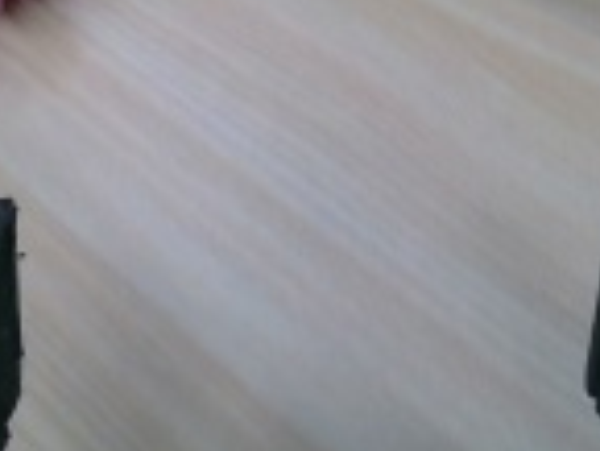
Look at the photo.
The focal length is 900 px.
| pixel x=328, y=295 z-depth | 14.3 cm. |
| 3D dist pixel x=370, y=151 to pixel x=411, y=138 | 0.8 cm. |
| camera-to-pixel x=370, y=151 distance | 15.7 cm. |
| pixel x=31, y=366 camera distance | 13.8 cm. |
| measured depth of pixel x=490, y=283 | 14.4 cm. |
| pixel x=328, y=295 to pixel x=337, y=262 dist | 0.6 cm. |
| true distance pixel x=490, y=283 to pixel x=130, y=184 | 6.2 cm. |
